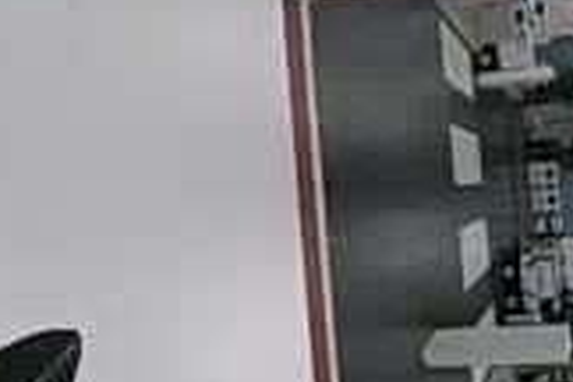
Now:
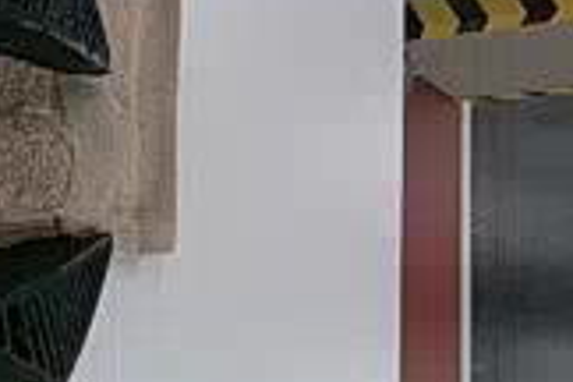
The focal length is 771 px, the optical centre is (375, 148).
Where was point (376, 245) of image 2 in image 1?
[279, 126]
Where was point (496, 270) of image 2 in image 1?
[344, 153]
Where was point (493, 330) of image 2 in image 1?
[345, 208]
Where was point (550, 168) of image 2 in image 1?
[385, 55]
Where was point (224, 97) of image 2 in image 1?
[202, 51]
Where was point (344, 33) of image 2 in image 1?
[251, 2]
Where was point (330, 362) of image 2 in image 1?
[264, 191]
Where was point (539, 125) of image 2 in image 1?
[373, 16]
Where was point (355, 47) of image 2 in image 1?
[257, 9]
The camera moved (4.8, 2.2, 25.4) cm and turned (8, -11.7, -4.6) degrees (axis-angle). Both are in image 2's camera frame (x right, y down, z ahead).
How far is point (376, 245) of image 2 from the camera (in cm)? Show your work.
Match in image 1: (279, 126)
Lens distortion: small
Corrected for the turn = (279, 126) rotated by (-8, 11.7, 4.6) degrees = (435, 233)
Shift in x = 435 - 376 = 59 px
Pixels from centre = 435 - 375 = 60 px
Depth = (focal length * move right - pixels from centre * move ahead) / shift = (771 * 4.8 - 60 * 25.4) / 59 = (3700.8 - 1524) / 59 = 2176.8 / 59 = 36.9 cm
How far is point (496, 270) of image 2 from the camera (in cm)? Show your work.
Match in image 1: (344, 153)
Lens distortion: small
Corrected for the turn = (344, 153) rotated by (-8, 11.7, 4.6) degrees = (498, 266)
Shift in y = 266 - 270 = -4 px, too small to triangulate
Estimated depth ≈ 342.3 cm
